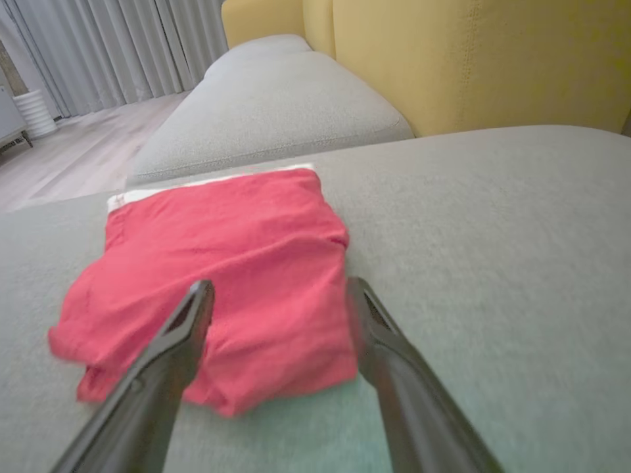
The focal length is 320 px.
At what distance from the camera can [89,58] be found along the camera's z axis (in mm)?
3117

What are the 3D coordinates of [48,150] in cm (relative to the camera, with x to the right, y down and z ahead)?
(-202.0, -66.3, 225.2)

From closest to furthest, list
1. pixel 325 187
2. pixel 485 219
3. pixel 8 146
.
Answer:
pixel 485 219
pixel 325 187
pixel 8 146

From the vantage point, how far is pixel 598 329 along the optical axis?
170 millimetres

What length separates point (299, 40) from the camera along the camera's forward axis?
1.959 meters

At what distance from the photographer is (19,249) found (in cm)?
28.8

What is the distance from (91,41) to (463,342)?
13.732 ft

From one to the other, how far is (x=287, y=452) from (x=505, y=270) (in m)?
0.162

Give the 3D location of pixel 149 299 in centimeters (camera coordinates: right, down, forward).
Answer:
(-8.6, 3.2, 15.7)

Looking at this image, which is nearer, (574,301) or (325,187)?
(574,301)

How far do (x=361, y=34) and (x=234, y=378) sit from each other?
105.5cm

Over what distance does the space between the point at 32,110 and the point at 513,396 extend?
3726mm

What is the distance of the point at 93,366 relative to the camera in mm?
146

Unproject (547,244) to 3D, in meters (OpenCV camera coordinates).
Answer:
(0.147, 0.006, 0.222)

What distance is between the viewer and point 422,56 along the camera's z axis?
1.945 feet

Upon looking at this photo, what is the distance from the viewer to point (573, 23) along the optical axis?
1.543 ft

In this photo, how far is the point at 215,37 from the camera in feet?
10.593

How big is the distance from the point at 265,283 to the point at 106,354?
87 mm

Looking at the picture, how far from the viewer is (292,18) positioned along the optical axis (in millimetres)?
2478

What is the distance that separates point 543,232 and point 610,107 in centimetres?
47.7

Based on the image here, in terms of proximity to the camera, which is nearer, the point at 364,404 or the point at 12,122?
the point at 364,404

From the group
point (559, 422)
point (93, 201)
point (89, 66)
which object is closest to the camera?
point (559, 422)
